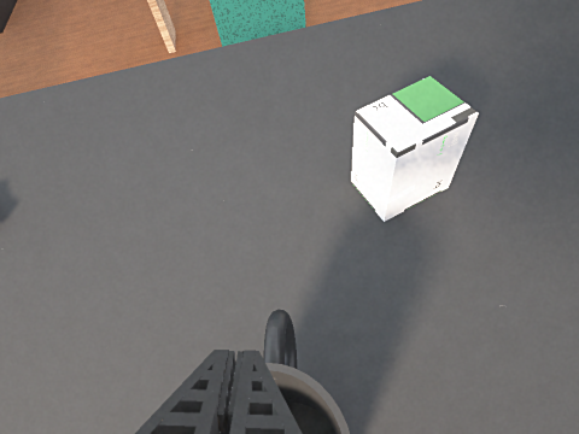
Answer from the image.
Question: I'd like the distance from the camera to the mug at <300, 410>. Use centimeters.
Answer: 23.8 centimeters.

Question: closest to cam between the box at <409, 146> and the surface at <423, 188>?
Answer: The box at <409, 146> is in front.

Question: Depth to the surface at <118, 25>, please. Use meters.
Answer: It's about 2.375 meters away.

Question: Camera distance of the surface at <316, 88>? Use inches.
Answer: About 16.1 inches.

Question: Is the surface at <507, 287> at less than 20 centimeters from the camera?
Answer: no

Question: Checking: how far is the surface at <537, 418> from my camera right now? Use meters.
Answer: I'd say 0.228 meters.

